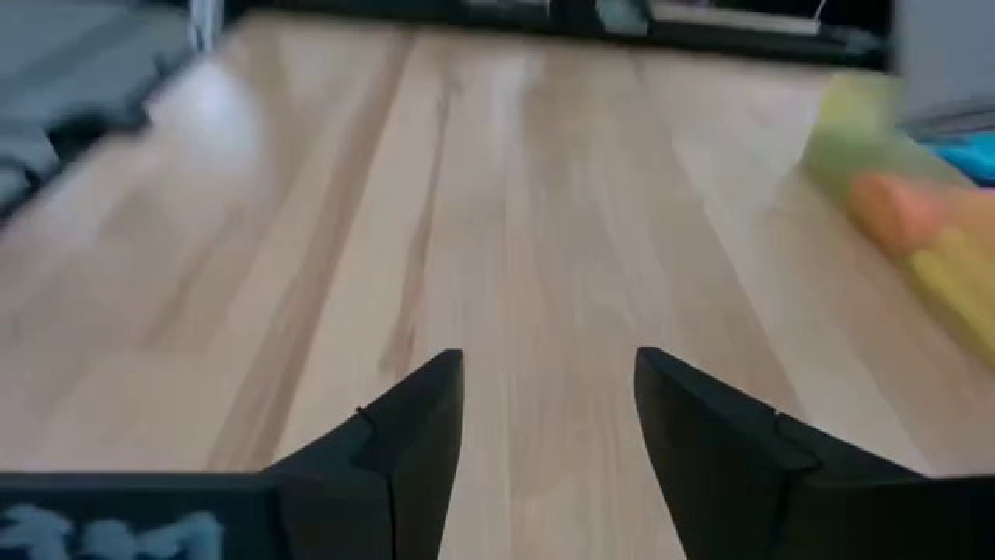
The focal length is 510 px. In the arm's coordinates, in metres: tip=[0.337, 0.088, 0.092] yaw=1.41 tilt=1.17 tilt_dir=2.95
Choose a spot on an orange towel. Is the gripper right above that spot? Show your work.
Orange towel: at (899, 210)
Going straight down, the gripper lands at: (508, 546)
Gap right in the picture ≈ 0.244 m
Gap up in the picture ≈ 0.189 m
Picture right, in the arm's axes = (cos(yaw), sin(yaw)) = (cos(1.41), sin(1.41)) = (0.160, 0.987)
Picture up, in the arm's axes = (-sin(yaw), cos(yaw)) = (-0.987, 0.160)
Move = gap right × picture right + gap up × picture up = 0.244 × (0.160, 0.987) + 0.189 × (-0.987, 0.160) = (-0.148, 0.271) m
New position = tip + move = (0.337, 0.088) + (-0.148, 0.271) = (0.189, 0.359) m
Distance to move = √((-0.148)² + 0.271²) = 0.309 m
Lined up (within 0.02 m)? 0.309 ≥ 0.02, so no
